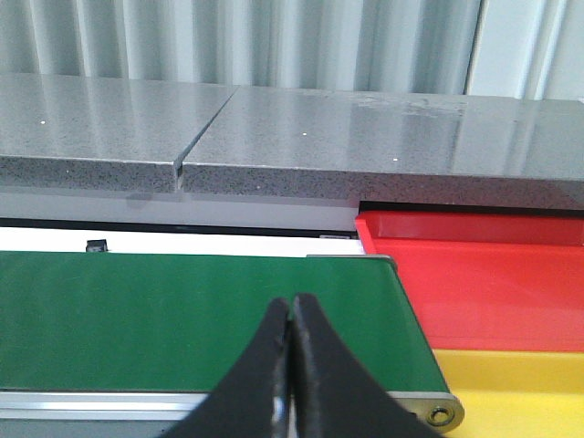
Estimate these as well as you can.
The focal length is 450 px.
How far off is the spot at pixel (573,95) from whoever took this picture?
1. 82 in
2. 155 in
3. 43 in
3
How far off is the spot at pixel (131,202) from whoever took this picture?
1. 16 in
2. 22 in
2
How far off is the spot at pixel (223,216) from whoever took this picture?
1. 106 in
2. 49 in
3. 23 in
3
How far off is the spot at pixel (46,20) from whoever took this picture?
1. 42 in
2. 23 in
1
